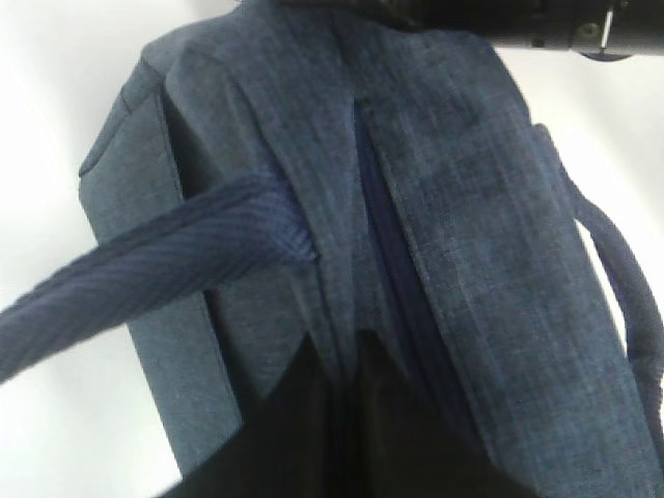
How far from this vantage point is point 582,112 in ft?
1.21

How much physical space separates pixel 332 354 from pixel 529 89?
308 mm

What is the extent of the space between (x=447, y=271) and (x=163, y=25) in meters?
0.21

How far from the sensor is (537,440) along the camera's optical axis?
11.3 cm

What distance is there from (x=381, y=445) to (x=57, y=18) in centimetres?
24.6

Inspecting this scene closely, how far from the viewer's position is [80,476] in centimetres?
23.6

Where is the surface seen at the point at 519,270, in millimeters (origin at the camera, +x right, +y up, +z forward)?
(41, -8, 113)

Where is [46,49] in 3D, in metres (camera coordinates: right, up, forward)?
(-0.130, 0.083, 0.233)

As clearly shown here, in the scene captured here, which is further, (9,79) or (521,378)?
(9,79)

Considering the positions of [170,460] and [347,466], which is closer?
[347,466]

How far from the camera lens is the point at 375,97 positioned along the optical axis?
11.4 centimetres

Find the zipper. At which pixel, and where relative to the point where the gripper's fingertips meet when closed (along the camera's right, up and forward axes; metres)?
[389,260], offset (0.010, 0.025, -0.009)

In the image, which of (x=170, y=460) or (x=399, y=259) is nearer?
(x=399, y=259)

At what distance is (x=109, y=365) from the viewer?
9.54 inches

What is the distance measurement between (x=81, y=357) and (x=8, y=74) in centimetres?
13.1

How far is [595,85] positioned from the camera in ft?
1.23

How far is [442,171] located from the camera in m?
0.11

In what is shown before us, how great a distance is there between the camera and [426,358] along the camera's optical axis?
0.367 ft
